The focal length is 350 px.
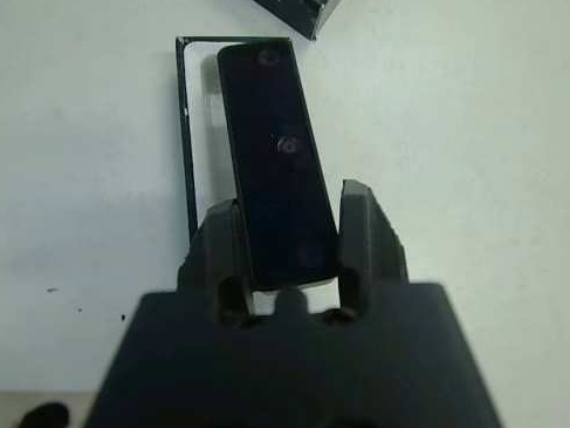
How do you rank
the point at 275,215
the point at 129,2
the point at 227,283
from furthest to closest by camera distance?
the point at 129,2 > the point at 275,215 > the point at 227,283

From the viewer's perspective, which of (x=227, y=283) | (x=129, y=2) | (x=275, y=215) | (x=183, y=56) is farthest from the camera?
(x=129, y=2)

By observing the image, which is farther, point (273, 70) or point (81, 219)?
point (81, 219)

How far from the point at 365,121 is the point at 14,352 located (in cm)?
19.0

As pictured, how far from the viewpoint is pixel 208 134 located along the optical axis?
14.5 centimetres

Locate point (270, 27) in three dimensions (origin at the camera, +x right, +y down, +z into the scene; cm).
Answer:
(-0.7, -9.3, 17.3)

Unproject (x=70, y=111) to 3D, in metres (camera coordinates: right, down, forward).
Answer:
(-0.096, -0.046, 0.159)

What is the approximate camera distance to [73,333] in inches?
6.03

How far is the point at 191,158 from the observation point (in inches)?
5.66

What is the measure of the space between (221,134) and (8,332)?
122mm

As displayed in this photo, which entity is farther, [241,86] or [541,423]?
[541,423]

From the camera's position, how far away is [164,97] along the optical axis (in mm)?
165

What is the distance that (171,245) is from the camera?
0.161m

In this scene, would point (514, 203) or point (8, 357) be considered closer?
point (8, 357)

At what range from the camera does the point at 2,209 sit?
0.500ft

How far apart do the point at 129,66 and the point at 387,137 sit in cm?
13.0

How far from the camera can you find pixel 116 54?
163 millimetres

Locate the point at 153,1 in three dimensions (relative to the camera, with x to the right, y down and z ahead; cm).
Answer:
(-6.2, -10.1, 16.7)

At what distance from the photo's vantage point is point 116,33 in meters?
0.164

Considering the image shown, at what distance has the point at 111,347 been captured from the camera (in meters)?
0.155

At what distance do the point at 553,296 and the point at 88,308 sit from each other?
0.776ft

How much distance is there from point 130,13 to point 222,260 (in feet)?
0.479

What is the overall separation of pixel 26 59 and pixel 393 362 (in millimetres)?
192
